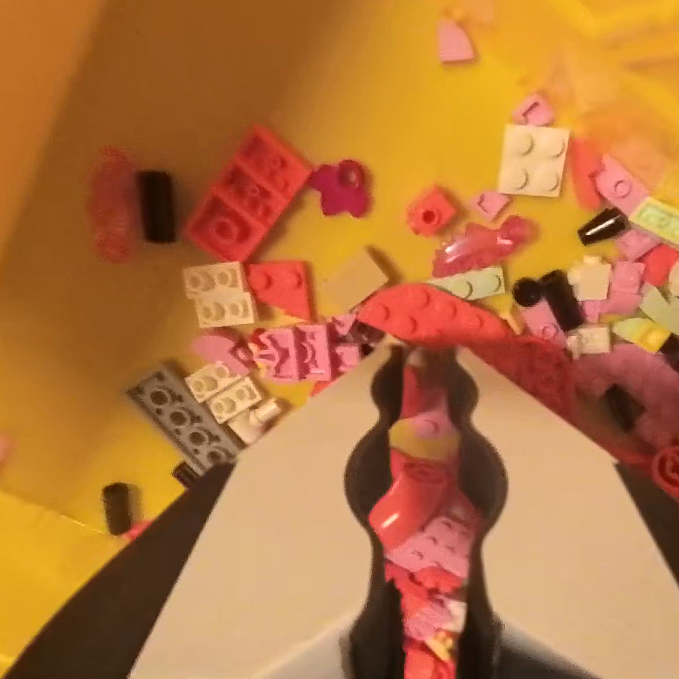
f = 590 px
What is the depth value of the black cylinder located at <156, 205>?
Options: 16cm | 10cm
16cm
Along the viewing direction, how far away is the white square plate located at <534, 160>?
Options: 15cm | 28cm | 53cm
15cm
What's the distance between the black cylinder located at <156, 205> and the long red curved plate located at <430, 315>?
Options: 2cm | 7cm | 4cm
7cm
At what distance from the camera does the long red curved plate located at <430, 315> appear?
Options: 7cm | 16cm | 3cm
16cm
